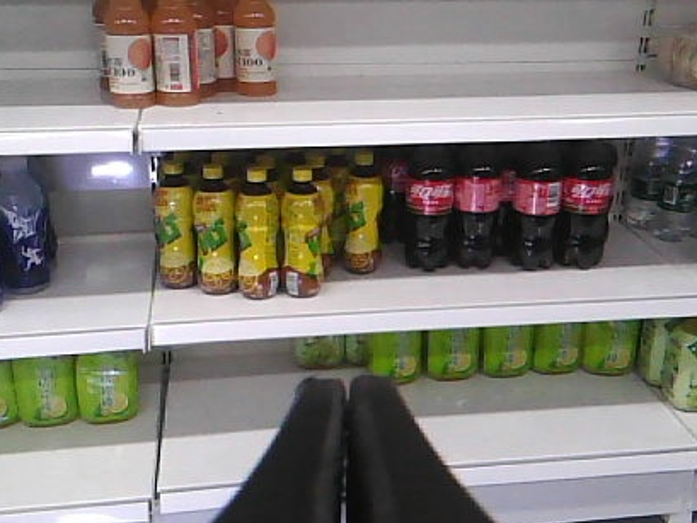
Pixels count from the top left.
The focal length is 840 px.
Query: Can you tell how far the point at [656, 464] is from the camera in m?
Result: 1.41 metres, roughly.
Query: Need depth of the point at [322, 448] from the camera. Give it in m.
Result: I'd say 0.09 metres.
Query: Let me know the depth of the point at [290, 317]. Give it in m.
Result: 1.26 metres, roughly.
